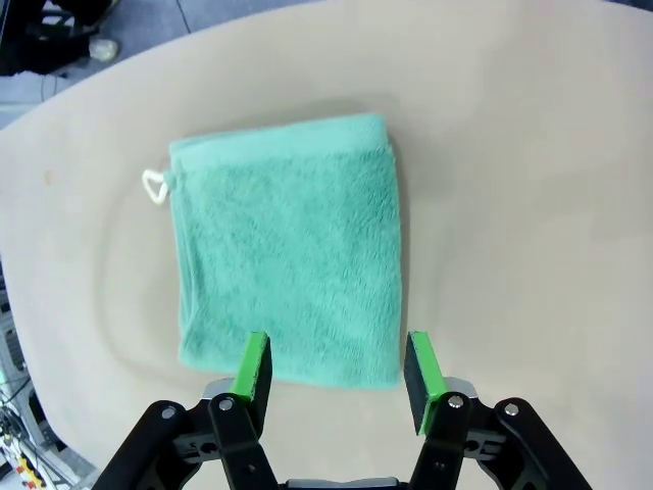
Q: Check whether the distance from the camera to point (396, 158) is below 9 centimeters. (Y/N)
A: N
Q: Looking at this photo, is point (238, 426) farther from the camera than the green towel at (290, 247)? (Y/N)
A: N
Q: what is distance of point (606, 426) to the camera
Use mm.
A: Looks like 199 millimeters.
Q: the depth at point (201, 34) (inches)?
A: Estimated at 9.8 inches.
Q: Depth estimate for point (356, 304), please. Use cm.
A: It's 23.8 centimeters away.
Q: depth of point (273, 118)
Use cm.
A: It's 24.4 centimeters away.
